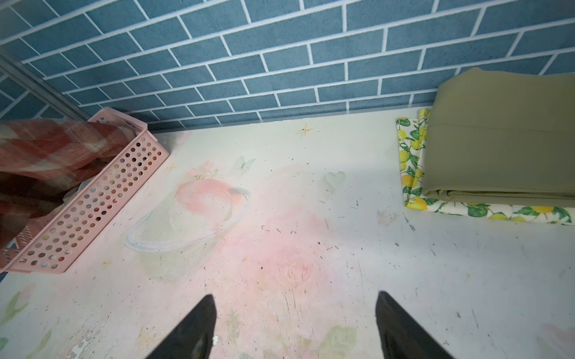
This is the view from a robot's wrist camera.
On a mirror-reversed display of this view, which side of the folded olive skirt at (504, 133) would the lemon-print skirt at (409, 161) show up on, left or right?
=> Right.
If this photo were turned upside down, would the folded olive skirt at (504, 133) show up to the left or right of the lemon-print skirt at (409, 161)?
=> Left.
